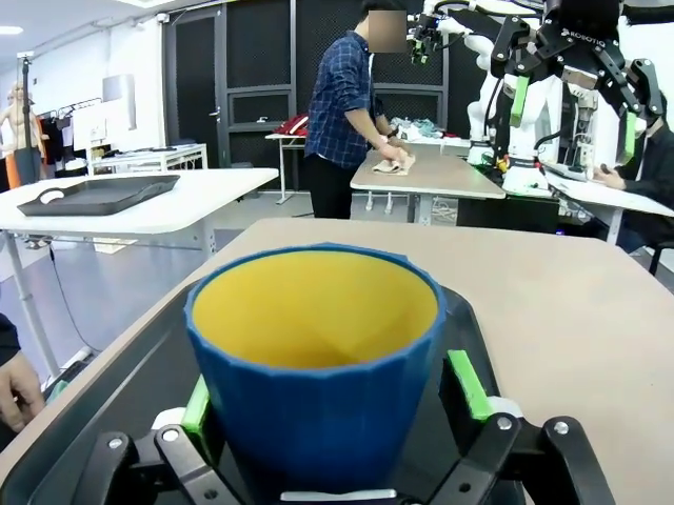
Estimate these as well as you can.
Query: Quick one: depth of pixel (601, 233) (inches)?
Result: Roughly 69.6 inches
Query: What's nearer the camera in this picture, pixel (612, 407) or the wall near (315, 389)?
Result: The wall near (315, 389)
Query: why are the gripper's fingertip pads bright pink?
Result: They aren't pink, the fingertip pads are bright green.
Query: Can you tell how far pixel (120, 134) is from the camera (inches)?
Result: Roughly 136.2 inches
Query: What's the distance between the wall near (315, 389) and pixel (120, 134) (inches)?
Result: Roughly 169.5 inches
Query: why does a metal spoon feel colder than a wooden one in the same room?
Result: Metal conducts heat away from your hand faster than wood does.
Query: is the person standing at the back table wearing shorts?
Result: No, long dark trousers.
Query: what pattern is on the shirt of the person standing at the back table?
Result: It's a plaid check pattern.
